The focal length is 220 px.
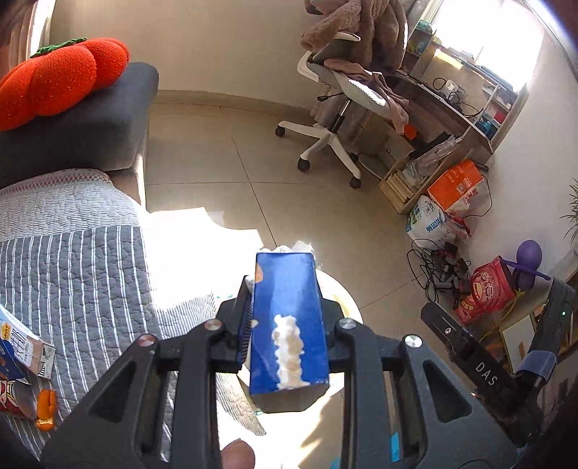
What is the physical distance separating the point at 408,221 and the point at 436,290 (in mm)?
441

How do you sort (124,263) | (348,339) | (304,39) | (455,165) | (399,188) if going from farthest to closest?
(399,188), (455,165), (304,39), (124,263), (348,339)

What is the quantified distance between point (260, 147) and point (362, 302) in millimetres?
843

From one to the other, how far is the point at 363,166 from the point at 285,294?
1.503 meters

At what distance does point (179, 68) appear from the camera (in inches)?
37.66

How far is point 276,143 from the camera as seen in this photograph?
1.151m

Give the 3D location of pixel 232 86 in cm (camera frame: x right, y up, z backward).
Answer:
(-29.5, 89.1, -118.8)

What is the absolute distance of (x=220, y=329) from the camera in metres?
0.078

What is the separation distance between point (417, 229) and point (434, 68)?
1.293 m

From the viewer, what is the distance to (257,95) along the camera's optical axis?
1300mm

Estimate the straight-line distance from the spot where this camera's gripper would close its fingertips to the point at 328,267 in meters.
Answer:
0.645

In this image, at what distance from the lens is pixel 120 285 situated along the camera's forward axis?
8.81 inches

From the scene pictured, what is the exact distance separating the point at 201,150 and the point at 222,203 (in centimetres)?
32.6

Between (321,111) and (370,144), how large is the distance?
0.454 meters

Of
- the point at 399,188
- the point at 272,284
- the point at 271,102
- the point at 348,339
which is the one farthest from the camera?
the point at 271,102

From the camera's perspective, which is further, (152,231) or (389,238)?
(389,238)

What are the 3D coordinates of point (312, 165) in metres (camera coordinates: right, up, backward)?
(0.177, 0.322, -1.130)

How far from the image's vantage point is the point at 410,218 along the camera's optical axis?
3.753 ft

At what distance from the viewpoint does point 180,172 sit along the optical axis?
2.514 feet

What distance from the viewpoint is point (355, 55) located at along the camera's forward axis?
32.73 inches

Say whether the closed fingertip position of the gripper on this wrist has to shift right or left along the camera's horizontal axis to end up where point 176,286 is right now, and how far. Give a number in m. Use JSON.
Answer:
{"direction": "left", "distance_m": 0.133}

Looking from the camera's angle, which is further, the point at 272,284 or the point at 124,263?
the point at 124,263

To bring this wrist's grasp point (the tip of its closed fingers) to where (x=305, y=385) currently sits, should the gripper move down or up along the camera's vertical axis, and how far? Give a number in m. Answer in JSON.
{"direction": "down", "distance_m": 0.018}

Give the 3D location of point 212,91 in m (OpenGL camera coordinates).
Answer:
(-0.420, 0.854, -1.167)

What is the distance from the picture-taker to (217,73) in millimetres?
1076

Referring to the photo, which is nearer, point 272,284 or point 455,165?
point 272,284

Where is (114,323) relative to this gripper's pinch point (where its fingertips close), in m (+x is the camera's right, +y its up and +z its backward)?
(-0.197, -0.081, -0.064)
